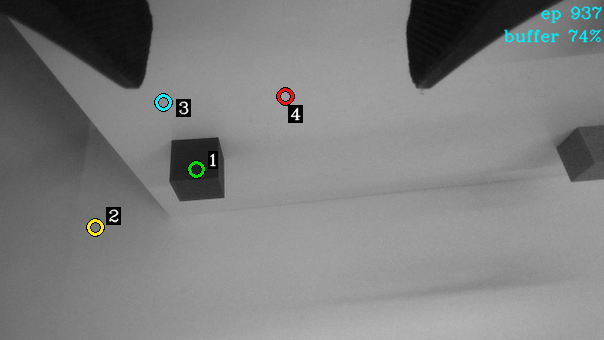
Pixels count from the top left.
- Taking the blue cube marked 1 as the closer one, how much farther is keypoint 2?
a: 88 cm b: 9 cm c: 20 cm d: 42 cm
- c
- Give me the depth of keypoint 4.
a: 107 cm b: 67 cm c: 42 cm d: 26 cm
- c
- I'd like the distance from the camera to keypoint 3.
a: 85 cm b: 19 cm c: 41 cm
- c
